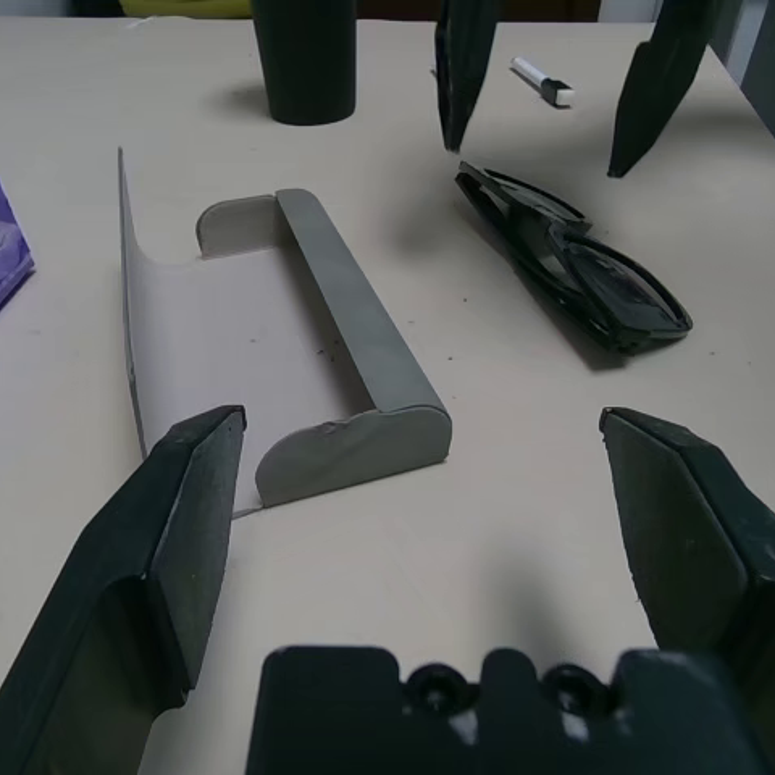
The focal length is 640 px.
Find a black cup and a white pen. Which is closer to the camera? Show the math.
Black cup: pixel (305, 58), depth ~ 39.9 cm
White pen: pixel (541, 81), depth ~ 46.4 cm
Depths: 39.9 < 46.4
Closer to the camera: black cup
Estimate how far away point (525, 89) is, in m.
0.469
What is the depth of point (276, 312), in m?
0.254
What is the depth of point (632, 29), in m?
0.600
